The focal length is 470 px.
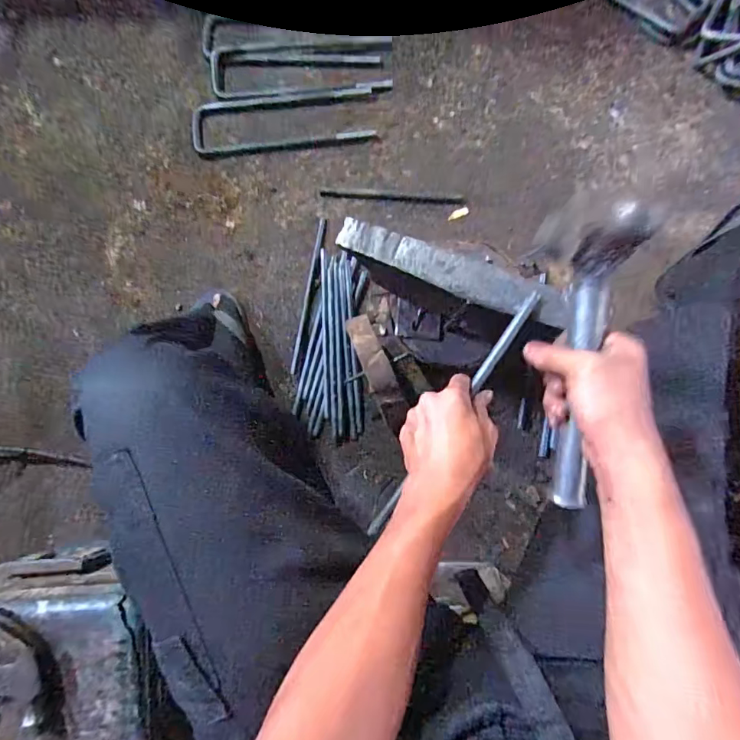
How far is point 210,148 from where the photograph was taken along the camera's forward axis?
93.9 cm

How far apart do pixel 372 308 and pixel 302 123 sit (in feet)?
1.340

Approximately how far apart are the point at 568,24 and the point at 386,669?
1.231 meters

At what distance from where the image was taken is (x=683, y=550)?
11.80 inches

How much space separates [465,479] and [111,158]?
0.968 metres

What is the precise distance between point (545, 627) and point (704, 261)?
682 mm

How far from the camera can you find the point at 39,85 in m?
0.981

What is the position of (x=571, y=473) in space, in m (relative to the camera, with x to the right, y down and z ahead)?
(0.168, 0.086, 0.393)

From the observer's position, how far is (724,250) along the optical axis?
0.825 metres

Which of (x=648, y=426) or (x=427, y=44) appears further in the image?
(x=427, y=44)

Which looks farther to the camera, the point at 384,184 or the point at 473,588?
the point at 384,184

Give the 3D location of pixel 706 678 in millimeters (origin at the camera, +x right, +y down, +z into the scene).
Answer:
(188, 172, 264)

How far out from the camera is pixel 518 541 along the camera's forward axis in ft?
2.641

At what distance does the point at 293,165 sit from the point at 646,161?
0.690m

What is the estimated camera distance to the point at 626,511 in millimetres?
318

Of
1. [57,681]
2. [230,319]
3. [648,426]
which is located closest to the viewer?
[648,426]

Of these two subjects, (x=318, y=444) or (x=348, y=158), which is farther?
(x=348, y=158)

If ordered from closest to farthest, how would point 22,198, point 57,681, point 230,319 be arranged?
point 57,681 → point 230,319 → point 22,198

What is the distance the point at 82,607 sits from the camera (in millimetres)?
446

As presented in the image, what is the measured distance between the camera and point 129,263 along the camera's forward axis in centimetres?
91.3

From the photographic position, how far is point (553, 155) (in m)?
0.926

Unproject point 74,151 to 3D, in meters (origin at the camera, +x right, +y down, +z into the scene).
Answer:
(-0.596, -0.441, 0.954)

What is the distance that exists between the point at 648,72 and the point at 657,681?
1112mm
